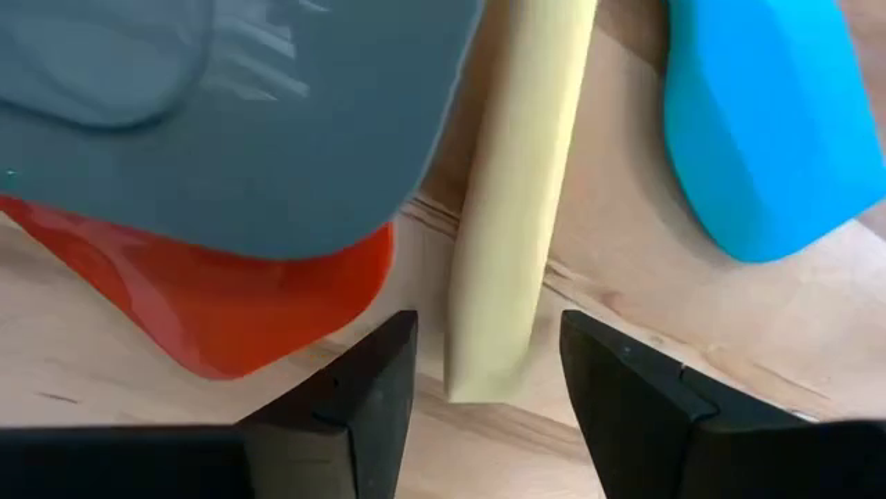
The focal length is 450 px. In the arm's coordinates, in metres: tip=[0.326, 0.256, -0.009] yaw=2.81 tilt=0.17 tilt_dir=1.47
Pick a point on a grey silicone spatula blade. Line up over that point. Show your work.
Grey silicone spatula blade: pixel (237, 111)
Going straight down, the gripper lands at: (493, 326)
Offset right in the image ≈ -0.040 m
Offset up in the image ≈ 0.057 m
Image right, in the arm's axes = (cos(yaw), sin(yaw)) = (cos(2.81), sin(2.81)) = (-0.946, 0.326)
Image up, in the arm's axes = (-sin(yaw), cos(yaw)) = (-0.326, -0.946)
Move = offset right × image right + offset up × image up = -0.040 × (-0.946, 0.326) + 0.057 × (-0.326, -0.946) = (0.019, -0.067) m
Target = tip + move = (0.326, 0.256) + (0.019, -0.067) = (0.345, 0.189) m
Distance to move = √(0.019² + (-0.067)²) = 0.070 m
Lined up already (within 0.02 m)? 0.070 ≥ 0.02, so no
